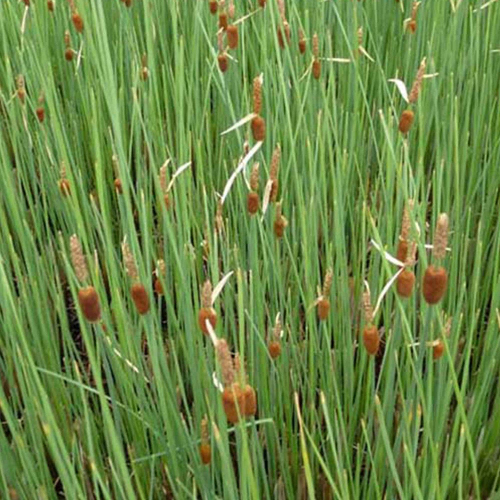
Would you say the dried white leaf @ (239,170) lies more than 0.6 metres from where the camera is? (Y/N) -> Y
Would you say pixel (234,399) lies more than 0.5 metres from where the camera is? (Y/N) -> Y
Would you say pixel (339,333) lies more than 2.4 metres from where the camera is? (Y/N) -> N
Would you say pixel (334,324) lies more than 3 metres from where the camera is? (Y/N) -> N
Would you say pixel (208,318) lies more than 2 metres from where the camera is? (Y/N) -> N
